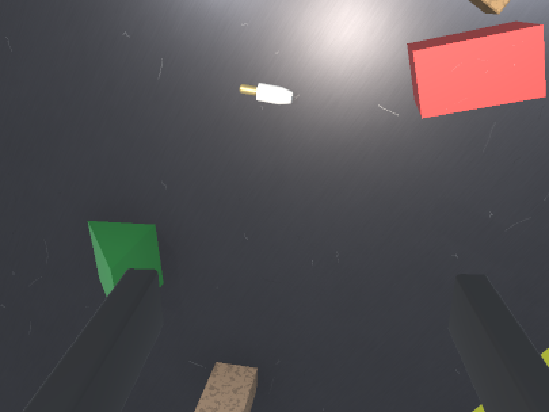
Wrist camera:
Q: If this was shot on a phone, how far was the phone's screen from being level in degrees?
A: 27°
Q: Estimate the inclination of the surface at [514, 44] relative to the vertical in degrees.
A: 90°
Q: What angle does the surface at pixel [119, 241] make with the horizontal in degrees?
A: 90°
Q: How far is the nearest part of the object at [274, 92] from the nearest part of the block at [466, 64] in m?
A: 0.069 meters
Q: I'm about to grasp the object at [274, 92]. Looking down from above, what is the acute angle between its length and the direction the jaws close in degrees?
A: 8°
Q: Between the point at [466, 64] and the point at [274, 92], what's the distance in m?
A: 0.107 meters
